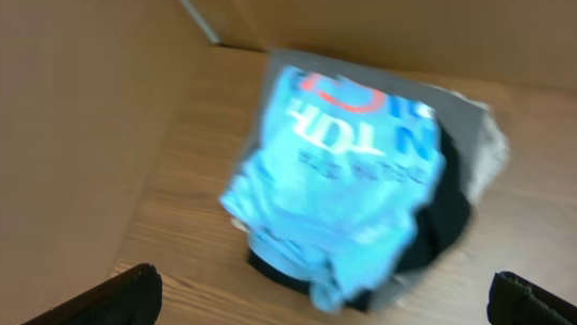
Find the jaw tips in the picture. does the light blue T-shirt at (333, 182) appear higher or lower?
higher
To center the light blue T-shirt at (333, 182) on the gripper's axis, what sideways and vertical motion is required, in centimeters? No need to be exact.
right 1 centimetre / down 9 centimetres
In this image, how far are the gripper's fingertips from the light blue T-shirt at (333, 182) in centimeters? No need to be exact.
24 centimetres
